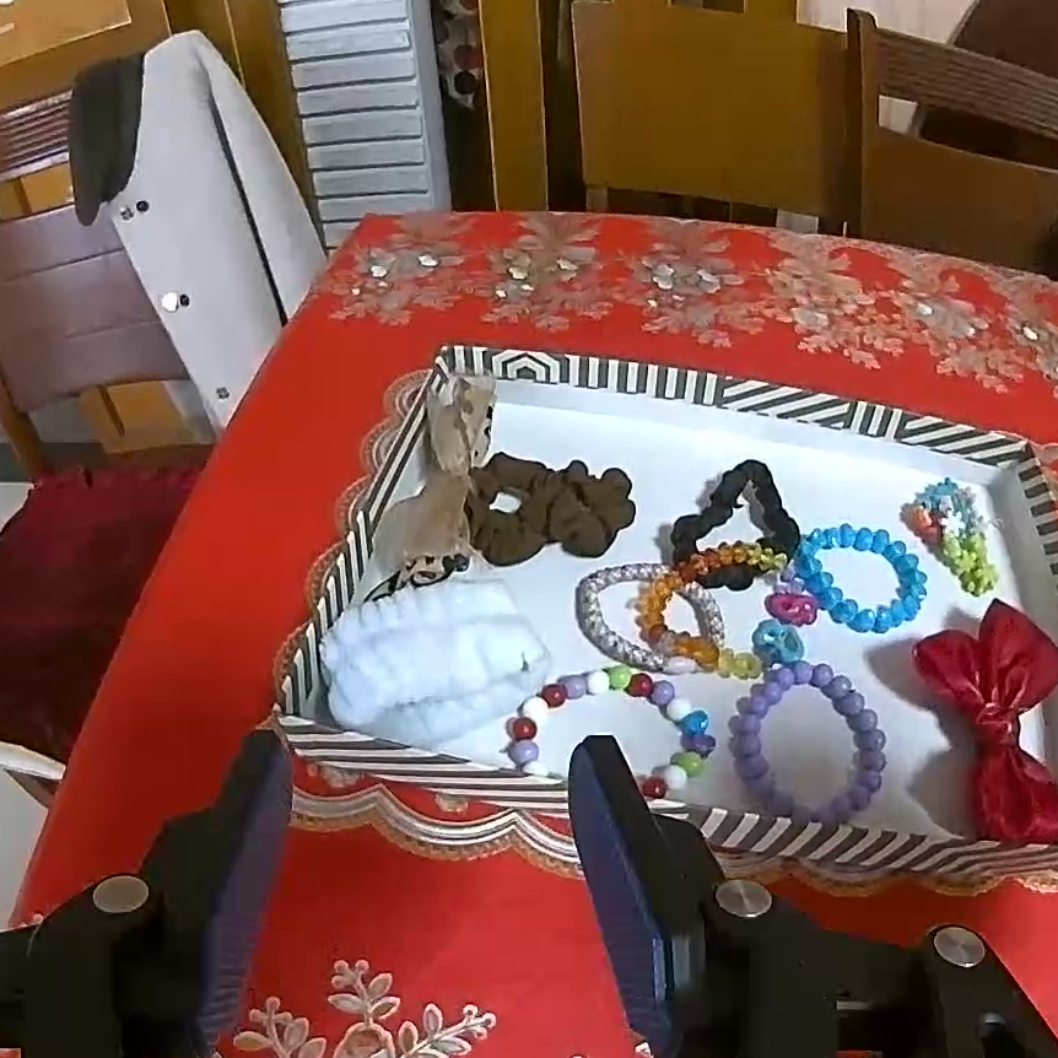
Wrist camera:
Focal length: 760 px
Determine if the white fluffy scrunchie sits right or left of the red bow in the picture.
left

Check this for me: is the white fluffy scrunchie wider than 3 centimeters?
Yes.

